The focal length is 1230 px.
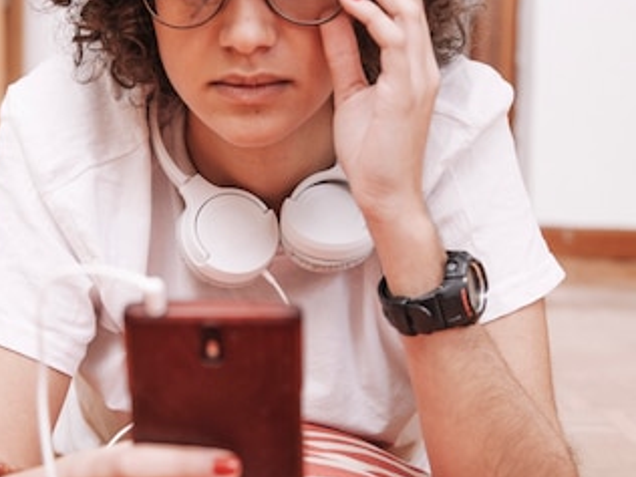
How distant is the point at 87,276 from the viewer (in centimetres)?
93

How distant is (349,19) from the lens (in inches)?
35.3

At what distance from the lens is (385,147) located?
34.2 inches

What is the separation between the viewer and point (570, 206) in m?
3.01

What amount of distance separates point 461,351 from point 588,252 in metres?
2.21

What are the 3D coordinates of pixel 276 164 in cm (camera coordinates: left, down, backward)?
(3, -6, -97)

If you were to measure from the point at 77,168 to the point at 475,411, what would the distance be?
351mm

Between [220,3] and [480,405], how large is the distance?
1.12ft

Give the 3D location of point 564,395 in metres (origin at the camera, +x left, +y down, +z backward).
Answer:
(-0.36, 0.23, -1.76)

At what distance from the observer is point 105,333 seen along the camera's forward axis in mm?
1001

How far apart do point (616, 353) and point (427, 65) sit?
1.26 meters

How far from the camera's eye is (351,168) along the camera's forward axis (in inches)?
34.9

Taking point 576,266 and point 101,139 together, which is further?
point 576,266

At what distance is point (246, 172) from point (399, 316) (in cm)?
19

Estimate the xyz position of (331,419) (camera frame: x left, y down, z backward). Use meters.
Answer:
(-0.01, 0.15, -1.01)

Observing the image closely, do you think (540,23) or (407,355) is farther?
(540,23)

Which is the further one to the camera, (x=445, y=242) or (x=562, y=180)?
(x=562, y=180)

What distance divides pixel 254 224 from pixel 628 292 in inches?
70.7

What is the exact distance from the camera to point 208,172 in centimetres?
99

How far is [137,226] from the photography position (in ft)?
3.13

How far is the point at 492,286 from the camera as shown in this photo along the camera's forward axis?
3.11 ft
